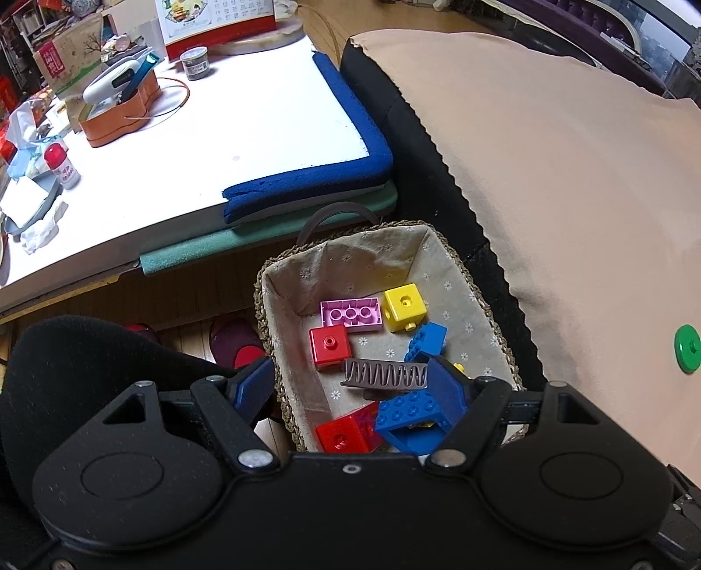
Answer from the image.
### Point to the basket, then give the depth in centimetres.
column 281, row 272, 28.6cm

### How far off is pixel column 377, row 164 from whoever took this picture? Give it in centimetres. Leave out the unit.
38.2

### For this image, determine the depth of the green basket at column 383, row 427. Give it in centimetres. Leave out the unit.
Not in view

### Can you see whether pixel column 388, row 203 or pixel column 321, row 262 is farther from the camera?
pixel column 388, row 203

